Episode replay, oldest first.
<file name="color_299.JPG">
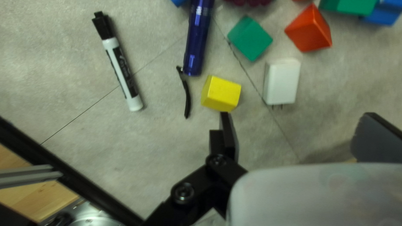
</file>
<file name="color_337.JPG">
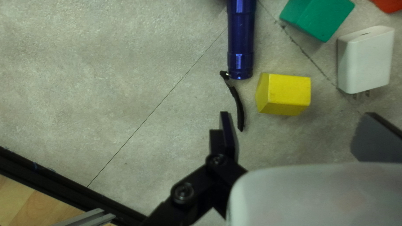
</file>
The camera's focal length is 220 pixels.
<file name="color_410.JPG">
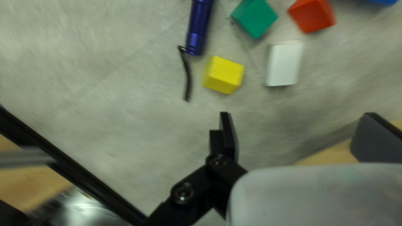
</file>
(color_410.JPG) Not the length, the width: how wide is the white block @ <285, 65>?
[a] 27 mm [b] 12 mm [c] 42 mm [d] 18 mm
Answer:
c
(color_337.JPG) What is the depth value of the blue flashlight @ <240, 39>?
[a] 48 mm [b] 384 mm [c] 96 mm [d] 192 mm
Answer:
d
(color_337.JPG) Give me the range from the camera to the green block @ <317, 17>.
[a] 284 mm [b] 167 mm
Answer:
b
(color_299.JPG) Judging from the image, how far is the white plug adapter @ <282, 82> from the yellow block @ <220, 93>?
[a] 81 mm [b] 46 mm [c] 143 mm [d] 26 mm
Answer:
a
